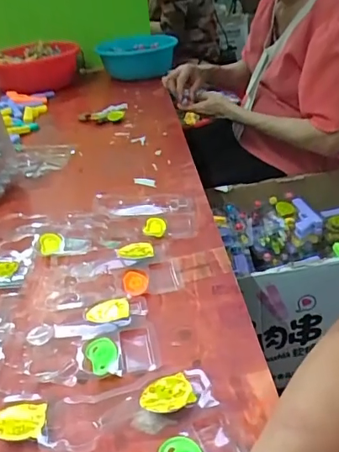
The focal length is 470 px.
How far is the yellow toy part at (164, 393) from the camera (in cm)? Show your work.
Endpoints: (140, 405), (192, 385)
True size ≈ 5.5 cm
Size in pixels = √((192 - 140)² + (405 - 385)²) = 56 px
Distance = focal length · true size / size in pixels = 470 · 5.5 / 56 = 46.2 cm
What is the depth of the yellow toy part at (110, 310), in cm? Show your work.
Endpoints: (84, 316), (129, 307)
True size ≈ 5.6 cm
Size in pixels = √((129 - 84)² + (316 - 307)²) = 46 px
Distance = focal length · true size / size in pixels = 470 · 5.6 / 46 = 57.2 cm
